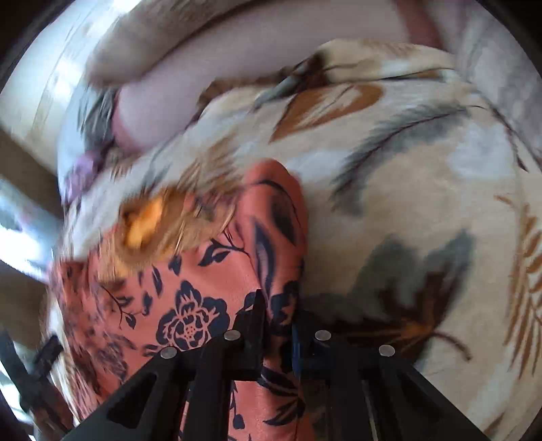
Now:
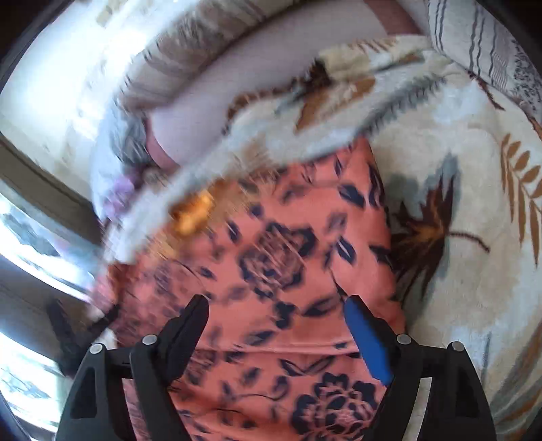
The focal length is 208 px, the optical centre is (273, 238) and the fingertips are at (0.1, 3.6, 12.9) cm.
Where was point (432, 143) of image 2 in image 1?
[447, 203]
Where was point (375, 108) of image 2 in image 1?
[379, 127]
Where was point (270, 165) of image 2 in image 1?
[232, 176]
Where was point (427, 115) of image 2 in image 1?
[445, 156]
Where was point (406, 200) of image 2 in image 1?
[400, 278]
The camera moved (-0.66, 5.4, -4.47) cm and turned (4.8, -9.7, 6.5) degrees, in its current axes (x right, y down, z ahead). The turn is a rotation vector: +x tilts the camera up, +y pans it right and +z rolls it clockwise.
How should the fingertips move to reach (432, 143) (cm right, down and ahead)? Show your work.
In image 1: (447, 203)
Lens distortion: too large to triangulate
Depth by eye ≈ 13.3 cm
Right of the camera ≈ 14.4 cm
Down from the camera ≈ -8.6 cm
Offset = (right, down, depth) - fingertips = (14.4, -8.6, 13.3) - (0.1, 3.6, 12.9) = (14.3, -12.2, 0.4) cm
Between the fingers? no
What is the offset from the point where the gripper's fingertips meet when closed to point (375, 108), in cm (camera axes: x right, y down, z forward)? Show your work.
In image 1: (379, 127)
Lens distortion: too large to triangulate
Depth by eye ≈ 20.2 cm
Right of the camera ≈ 12.8 cm
Down from the camera ≈ -16.4 cm
Offset = (right, down, depth) - fingertips = (12.8, -16.4, 20.2) - (0.1, 3.6, 12.9) = (12.7, -20.0, 7.3) cm
Between the fingers? no
